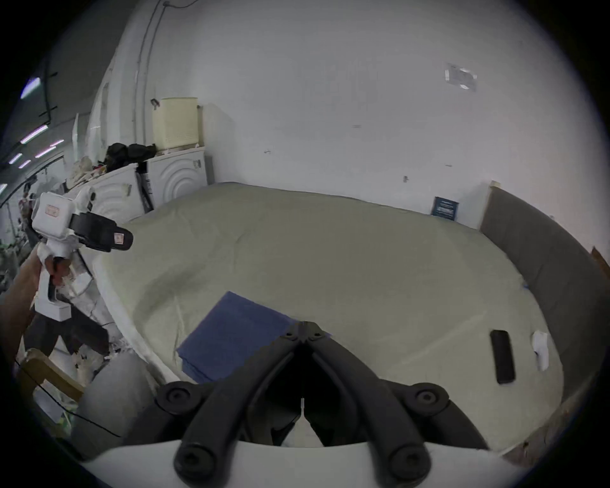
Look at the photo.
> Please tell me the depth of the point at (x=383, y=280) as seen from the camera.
0.446m
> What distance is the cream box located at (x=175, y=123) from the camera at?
1.006m
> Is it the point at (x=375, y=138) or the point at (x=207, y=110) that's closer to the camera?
the point at (x=375, y=138)
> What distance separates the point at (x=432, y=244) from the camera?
0.611m
